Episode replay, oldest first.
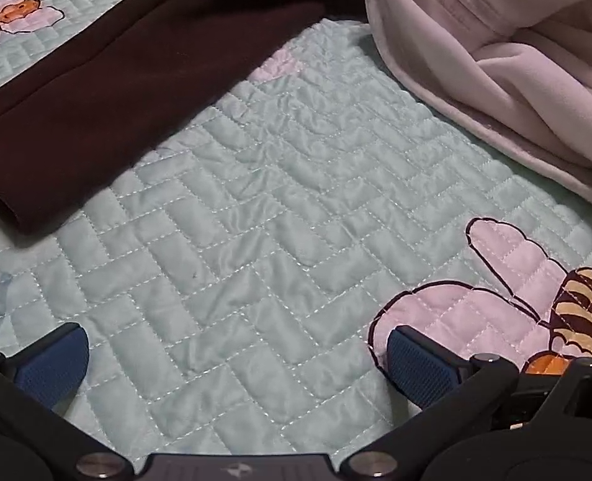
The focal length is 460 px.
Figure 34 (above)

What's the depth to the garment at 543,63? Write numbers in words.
nine inches
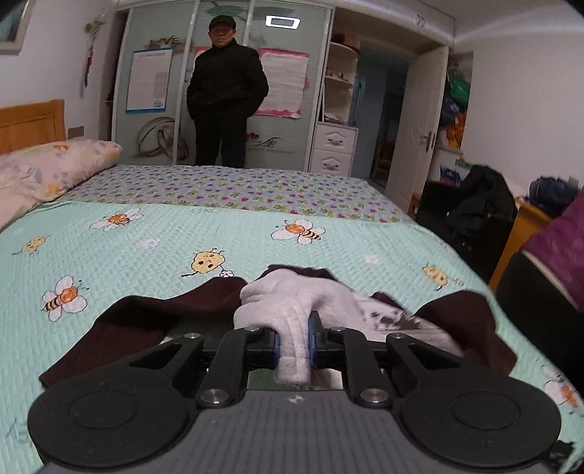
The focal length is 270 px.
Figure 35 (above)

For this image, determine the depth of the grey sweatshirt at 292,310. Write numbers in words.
five inches
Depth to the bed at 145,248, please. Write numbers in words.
twenty-four inches
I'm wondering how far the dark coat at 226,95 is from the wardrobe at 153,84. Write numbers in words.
forty-one inches
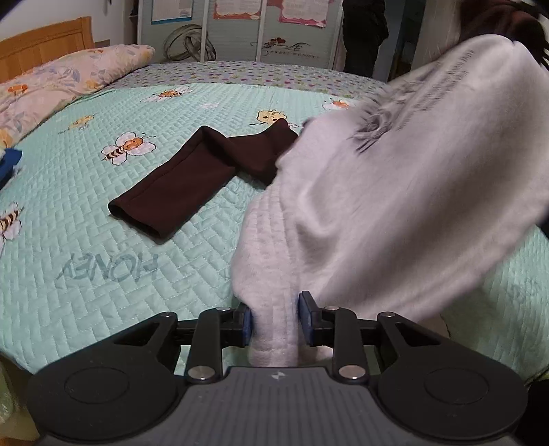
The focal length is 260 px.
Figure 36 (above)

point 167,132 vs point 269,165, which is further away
point 167,132
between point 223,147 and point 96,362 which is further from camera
point 223,147
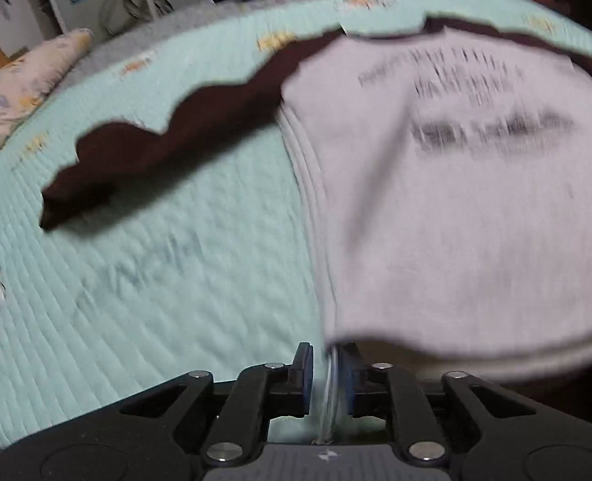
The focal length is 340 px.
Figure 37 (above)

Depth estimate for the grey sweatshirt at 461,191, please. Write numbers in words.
nine inches
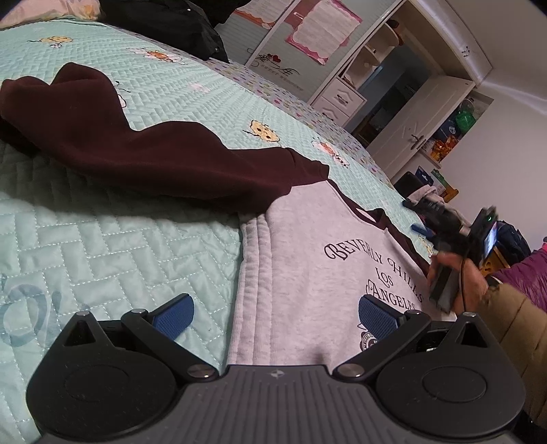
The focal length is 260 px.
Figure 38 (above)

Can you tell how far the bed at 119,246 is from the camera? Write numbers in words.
six inches
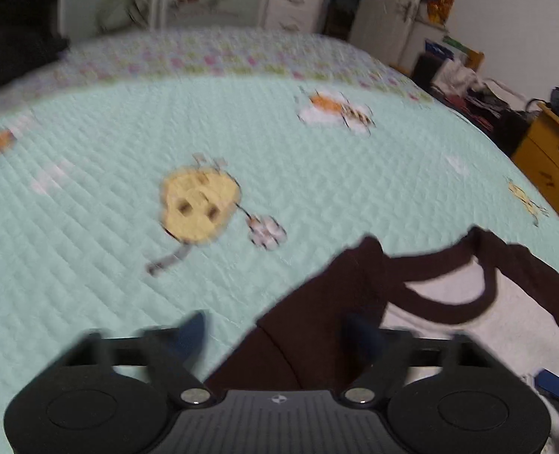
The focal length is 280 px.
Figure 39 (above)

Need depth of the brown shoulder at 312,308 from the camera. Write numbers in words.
six inches
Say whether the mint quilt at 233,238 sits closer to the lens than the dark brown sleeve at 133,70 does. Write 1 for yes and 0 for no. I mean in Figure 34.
1
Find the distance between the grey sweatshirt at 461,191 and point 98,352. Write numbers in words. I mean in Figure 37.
eleven inches
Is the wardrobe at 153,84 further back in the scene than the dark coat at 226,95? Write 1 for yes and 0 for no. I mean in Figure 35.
1
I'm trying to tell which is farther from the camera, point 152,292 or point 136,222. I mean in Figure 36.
point 136,222
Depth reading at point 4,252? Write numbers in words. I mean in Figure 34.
six inches
